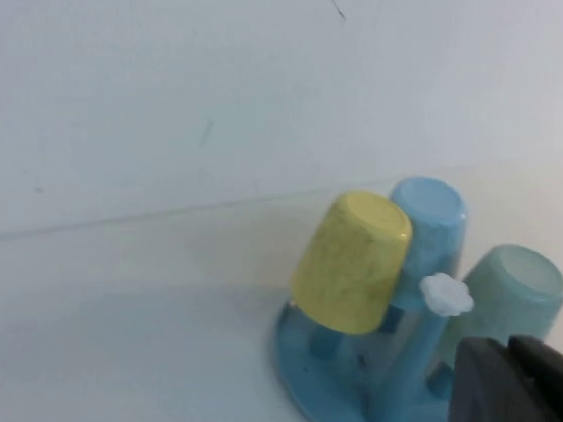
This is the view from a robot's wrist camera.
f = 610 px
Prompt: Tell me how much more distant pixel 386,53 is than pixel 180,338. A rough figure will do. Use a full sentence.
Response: Compared with pixel 180,338, pixel 386,53 is farther from the lens by 11 cm.

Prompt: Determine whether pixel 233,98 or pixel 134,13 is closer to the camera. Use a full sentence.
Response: Of pixel 233,98 and pixel 134,13, the camera is closer to pixel 134,13.

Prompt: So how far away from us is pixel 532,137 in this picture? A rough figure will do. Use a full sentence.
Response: The camera is separated from pixel 532,137 by 79 cm.

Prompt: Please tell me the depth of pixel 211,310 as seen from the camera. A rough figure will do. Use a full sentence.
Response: Pixel 211,310 appears at a camera distance of 52 cm.

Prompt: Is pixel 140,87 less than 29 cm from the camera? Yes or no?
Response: no

